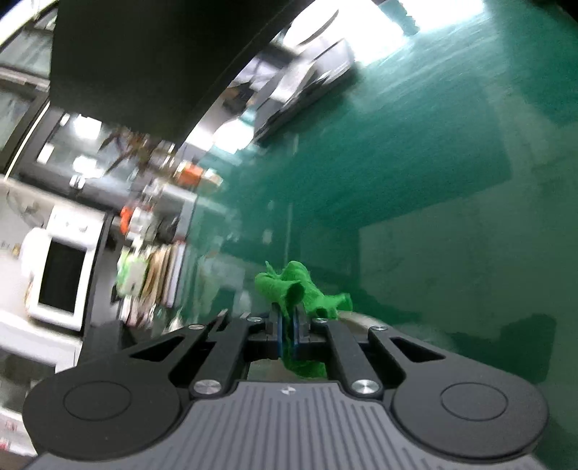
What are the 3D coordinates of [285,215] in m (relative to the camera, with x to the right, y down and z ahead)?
(0.001, -0.034, 0.317)

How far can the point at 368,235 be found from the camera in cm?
21.6

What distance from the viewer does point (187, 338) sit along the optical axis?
0.079 metres

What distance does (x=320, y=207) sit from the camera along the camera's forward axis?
0.273 m

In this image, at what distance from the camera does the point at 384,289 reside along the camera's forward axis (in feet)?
0.622

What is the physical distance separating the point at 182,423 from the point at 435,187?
206 millimetres

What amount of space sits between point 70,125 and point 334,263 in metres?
3.324

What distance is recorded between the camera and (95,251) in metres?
0.833

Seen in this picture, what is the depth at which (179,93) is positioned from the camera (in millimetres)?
370

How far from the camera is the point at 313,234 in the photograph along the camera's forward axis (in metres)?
0.270

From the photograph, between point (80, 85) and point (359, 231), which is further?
point (80, 85)

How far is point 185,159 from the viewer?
4.465ft

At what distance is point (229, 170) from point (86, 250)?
0.720 metres

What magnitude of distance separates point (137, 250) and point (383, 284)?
43.24 inches

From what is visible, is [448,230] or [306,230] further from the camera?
[306,230]

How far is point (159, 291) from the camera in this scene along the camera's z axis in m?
0.548

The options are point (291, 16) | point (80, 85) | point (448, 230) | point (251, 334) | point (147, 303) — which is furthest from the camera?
point (147, 303)

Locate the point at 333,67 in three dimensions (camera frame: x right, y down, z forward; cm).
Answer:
(6.7, -24.8, 31.3)

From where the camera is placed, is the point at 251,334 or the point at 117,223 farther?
the point at 117,223

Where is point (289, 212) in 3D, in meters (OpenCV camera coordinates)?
(0.005, -0.038, 0.313)

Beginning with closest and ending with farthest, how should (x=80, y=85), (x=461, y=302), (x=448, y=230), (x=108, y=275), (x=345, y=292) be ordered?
(x=461, y=302), (x=448, y=230), (x=345, y=292), (x=80, y=85), (x=108, y=275)

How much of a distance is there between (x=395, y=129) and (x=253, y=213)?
22.5 centimetres

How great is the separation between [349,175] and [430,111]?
10.3cm
